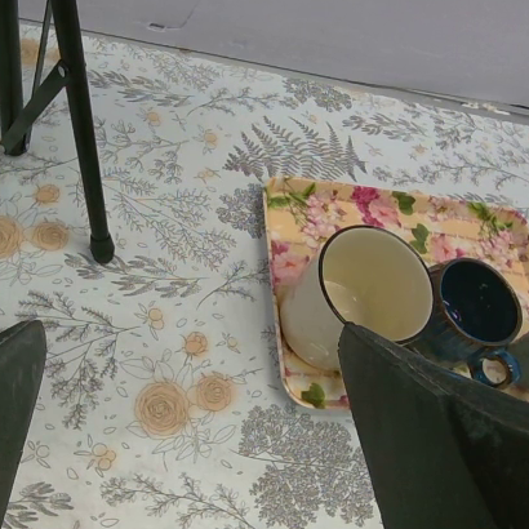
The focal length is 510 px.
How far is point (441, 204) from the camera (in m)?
0.511
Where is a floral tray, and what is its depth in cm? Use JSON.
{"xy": [306, 210], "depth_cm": 47.3}
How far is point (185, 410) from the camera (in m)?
0.366
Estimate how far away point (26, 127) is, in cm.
35.6
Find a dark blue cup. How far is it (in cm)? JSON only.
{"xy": [475, 320], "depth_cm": 43.0}
